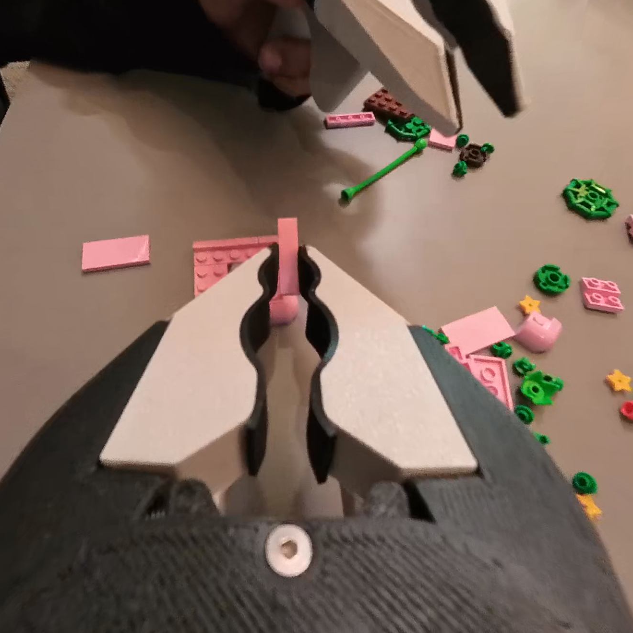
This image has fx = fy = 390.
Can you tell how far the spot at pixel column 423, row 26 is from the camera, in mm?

115 millimeters

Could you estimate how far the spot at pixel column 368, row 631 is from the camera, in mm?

47 millimeters

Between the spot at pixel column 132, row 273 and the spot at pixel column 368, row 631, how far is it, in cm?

17.7 centimeters

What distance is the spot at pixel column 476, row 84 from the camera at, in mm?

274 millimeters

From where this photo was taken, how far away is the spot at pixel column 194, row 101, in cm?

23.7 centimeters

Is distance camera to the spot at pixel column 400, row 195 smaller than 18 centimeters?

no

